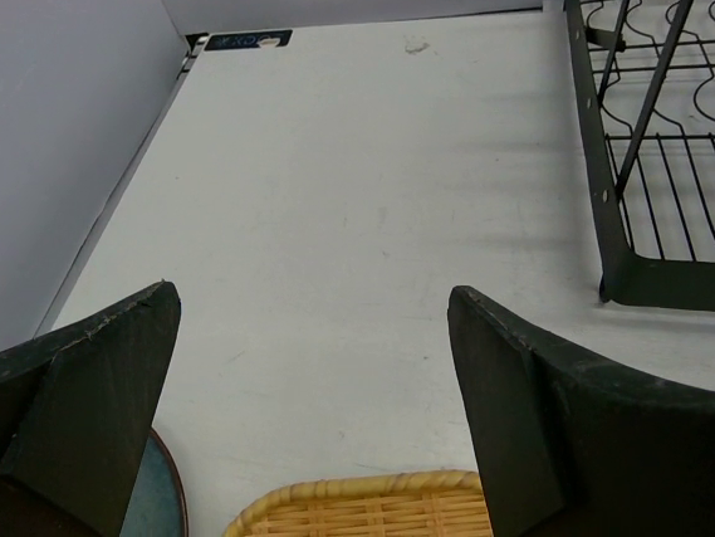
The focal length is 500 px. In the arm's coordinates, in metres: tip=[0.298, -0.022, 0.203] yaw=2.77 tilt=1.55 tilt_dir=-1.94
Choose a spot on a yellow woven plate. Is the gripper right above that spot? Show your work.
Yellow woven plate: at (422, 504)
Going straight down, the gripper lands at: (371, 460)
Gap right in the image ≈ 0.028 m
Gap up in the image ≈ -0.029 m
Image right, in the arm's axes = (cos(yaw), sin(yaw)) = (cos(2.77), sin(2.77)) = (-0.932, 0.363)
Image up, in the arm's axes = (-sin(yaw), cos(yaw)) = (-0.363, -0.932)
Move = gap right * image right + gap up * image up = 0.028 * (-0.932, 0.363) + (-0.029) * (-0.363, -0.932) = (-0.016, 0.037) m
New position = tip + move = (0.298, -0.022) + (-0.016, 0.037) = (0.282, 0.015) m
Length of the move = sqrt((-0.016)^2 + 0.037^2) = 0.040 m
Lined up (within 0.02 m)? 0.040 >= 0.02, so no
